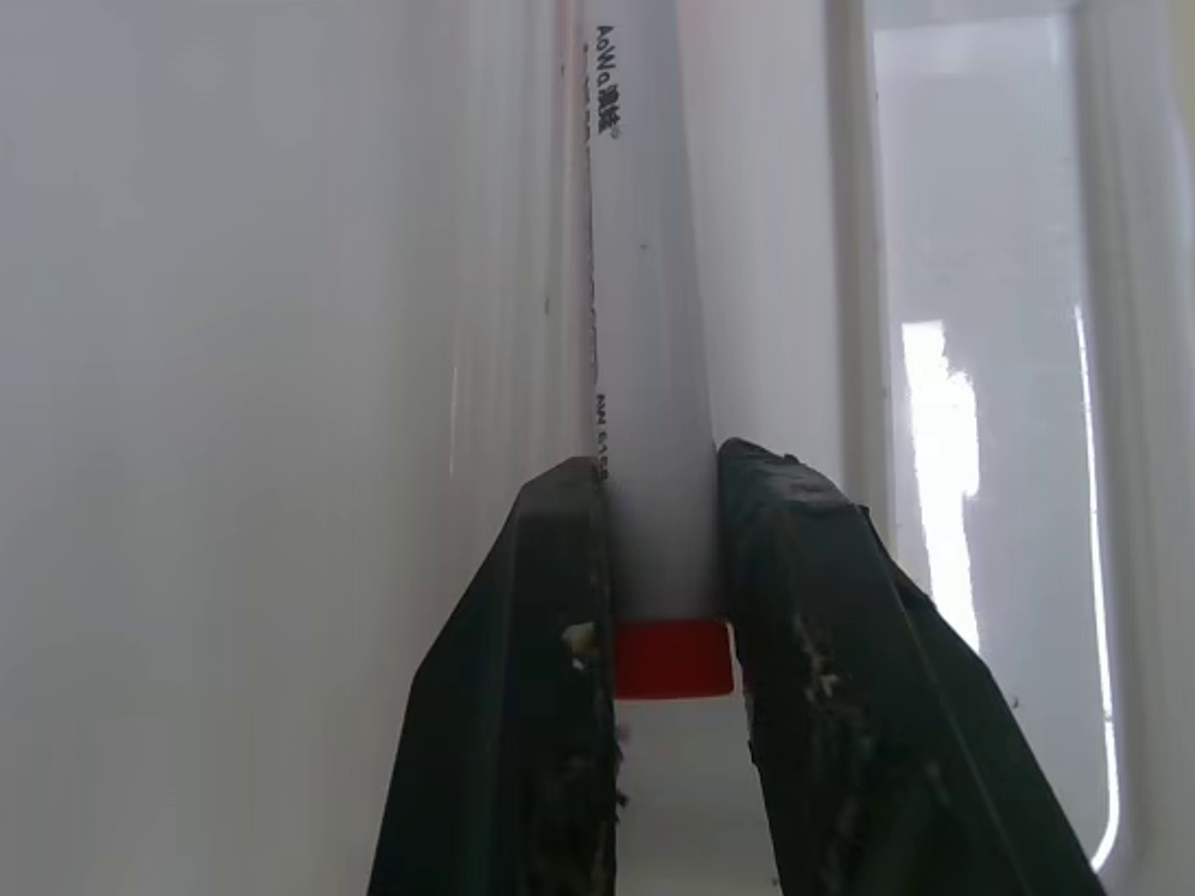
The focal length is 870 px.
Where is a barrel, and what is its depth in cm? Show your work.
Position in the image: (634, 293)
Opposite edges: (592, 292), (697, 284)
Apparent size = sqrt((697 - 592)**2 + (292 - 284)**2) = 105 px
Real size ~ 1.2 cm
Depth = focal length * real size / apparent size = 870 * 1.2 / 105 = 9.9 cm
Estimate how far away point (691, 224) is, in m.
0.10
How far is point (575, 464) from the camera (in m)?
0.09
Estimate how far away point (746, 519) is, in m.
0.08
